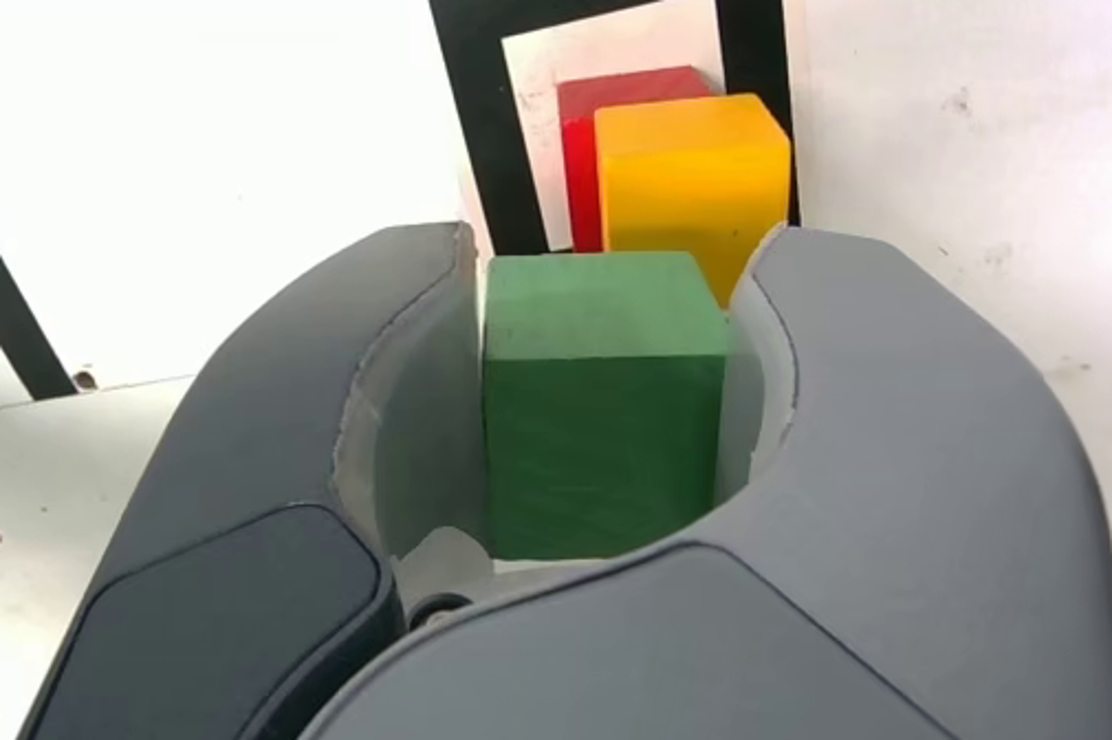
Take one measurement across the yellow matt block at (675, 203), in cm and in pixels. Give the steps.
Actual span ≈ 3.9 cm
Opposite edges: (603, 208), (787, 196)
Apparent span = √((787 - 603)² + (208 - 196)²) = 184 px
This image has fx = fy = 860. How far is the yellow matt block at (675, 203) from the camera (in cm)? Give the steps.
Distance from the camera = focal length · actual span / apparent span = 860 · 3.9 / 184 = 18.2 cm
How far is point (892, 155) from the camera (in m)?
0.259
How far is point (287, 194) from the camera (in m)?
0.281
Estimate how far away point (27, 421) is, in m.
0.334
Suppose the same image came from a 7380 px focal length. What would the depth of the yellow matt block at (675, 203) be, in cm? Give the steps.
Distance from the camera = focal length · actual span / apparent span = 7380 · 3.9 / 184 = 156.4 cm
